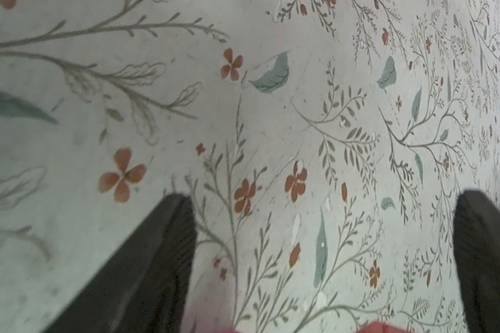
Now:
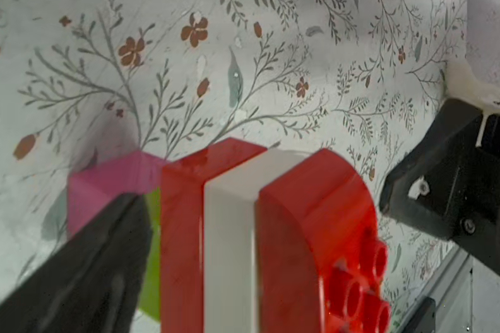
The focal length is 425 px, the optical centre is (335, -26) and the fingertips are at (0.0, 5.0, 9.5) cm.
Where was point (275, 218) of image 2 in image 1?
out of view
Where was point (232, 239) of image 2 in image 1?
out of view
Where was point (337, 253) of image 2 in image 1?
out of view
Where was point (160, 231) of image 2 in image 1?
out of view
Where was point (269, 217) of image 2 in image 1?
out of view
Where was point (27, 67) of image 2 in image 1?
[161, 197]
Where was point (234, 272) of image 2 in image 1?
out of view
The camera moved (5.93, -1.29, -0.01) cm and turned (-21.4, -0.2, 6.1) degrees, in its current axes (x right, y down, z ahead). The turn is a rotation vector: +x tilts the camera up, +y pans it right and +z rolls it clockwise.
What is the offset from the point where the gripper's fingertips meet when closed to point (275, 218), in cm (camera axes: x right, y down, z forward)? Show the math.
In image 1: out of view, so can't triangulate
Estimated depth ≈ 11.1 cm
Right of the camera ≈ -1.5 cm
Down from the camera ≈ 6.0 cm
Offset = (right, down, depth) − fingertips = (-1.5, 6.0, 11.1) − (0.0, 5.0, 9.5) = (-1.5, 1.0, 1.6) cm
Would closing now pinch that exact spot? maybe
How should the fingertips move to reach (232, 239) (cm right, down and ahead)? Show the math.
In image 1: out of view, so can't triangulate
Estimated depth ≈ 11.8 cm
Right of the camera ≈ -2.8 cm
Down from the camera ≈ 6.9 cm
Offset = (right, down, depth) − fingertips = (-2.8, 6.9, 11.8) − (0.0, 5.0, 9.5) = (-2.8, 1.9, 2.3) cm
Would closing now pinch that exact spot? no
